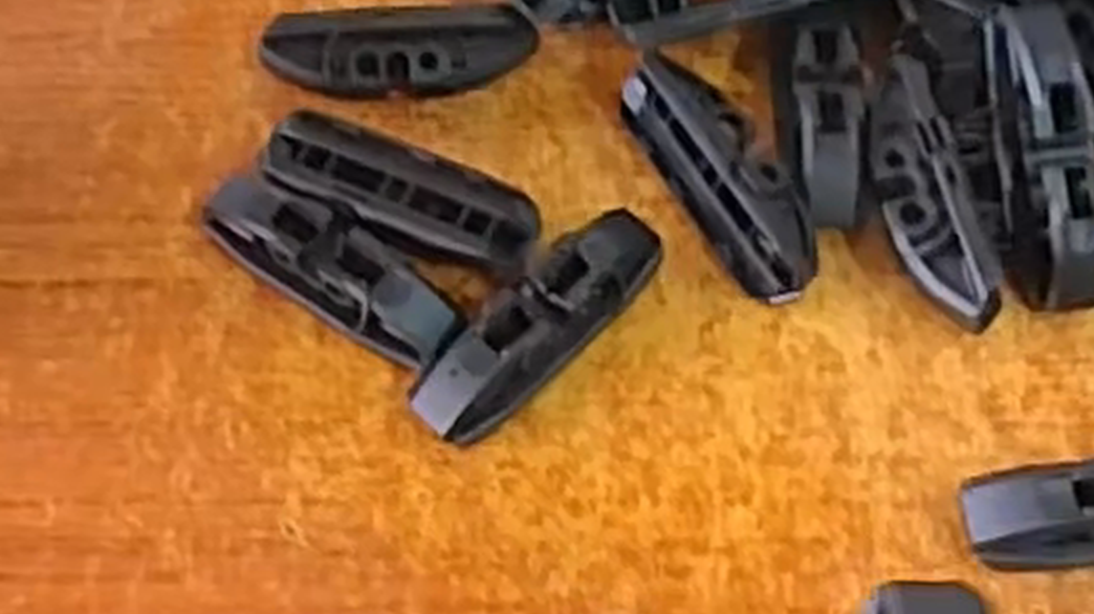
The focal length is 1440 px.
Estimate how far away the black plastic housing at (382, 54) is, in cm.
38.1
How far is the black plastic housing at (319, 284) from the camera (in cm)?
35.3
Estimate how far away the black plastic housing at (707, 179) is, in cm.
35.9
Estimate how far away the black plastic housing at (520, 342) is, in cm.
34.3
